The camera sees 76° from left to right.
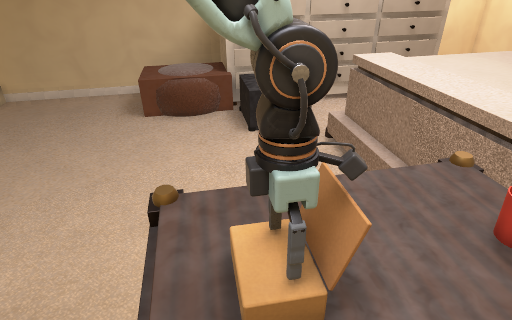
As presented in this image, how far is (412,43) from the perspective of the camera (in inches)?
136.20

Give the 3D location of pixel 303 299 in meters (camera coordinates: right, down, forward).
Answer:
(0.054, 0.159, 0.374)

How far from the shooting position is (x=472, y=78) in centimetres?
189.7

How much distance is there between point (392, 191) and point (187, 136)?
7.590 feet

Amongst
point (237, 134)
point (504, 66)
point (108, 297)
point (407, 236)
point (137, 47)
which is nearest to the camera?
point (407, 236)

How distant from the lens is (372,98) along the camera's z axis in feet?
7.07

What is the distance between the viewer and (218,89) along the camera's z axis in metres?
3.19

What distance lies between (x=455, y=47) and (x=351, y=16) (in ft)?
6.95

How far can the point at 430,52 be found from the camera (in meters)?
3.55

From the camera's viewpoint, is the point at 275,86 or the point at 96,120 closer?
the point at 275,86

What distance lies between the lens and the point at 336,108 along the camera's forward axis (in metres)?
3.33

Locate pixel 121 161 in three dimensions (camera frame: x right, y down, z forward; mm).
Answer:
(-987, 11, 2406)

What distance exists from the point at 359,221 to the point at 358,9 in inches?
131.34

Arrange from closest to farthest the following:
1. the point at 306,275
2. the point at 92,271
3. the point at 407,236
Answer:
the point at 306,275
the point at 407,236
the point at 92,271

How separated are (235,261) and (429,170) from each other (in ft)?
1.66

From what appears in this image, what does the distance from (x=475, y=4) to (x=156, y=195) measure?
5094mm

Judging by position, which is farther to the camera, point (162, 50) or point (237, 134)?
point (162, 50)

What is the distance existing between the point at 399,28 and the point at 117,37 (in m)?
2.98

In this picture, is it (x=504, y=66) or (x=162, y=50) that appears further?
(x=162, y=50)

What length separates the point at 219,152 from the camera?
8.242ft

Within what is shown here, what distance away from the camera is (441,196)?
0.62 m

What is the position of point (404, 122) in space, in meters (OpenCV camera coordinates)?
(0.839, -0.212, 1.851)

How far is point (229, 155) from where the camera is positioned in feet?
8.09
